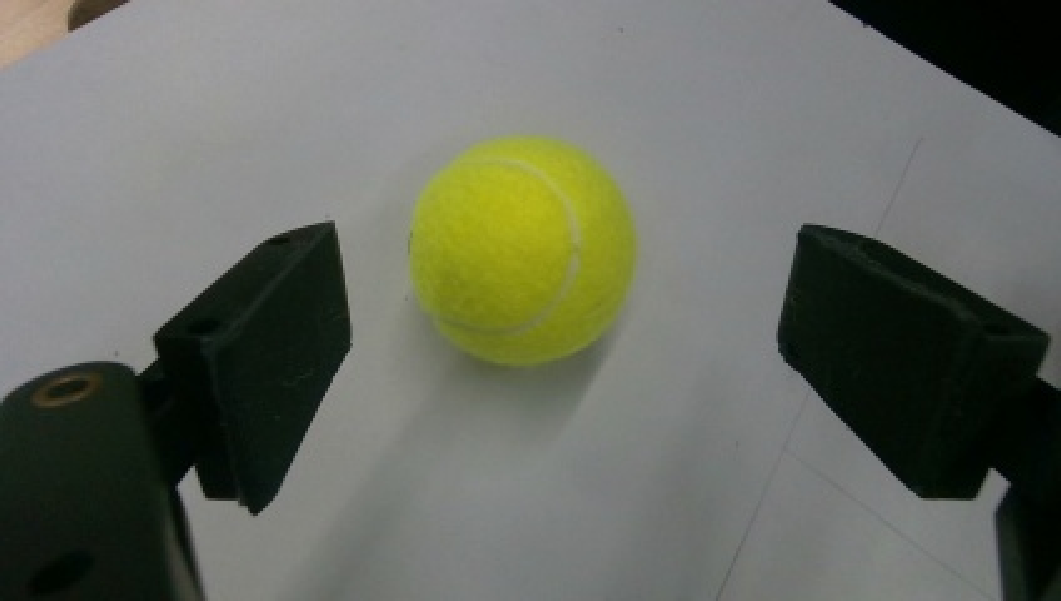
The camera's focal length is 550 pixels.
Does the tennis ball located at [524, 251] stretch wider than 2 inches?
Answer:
Yes
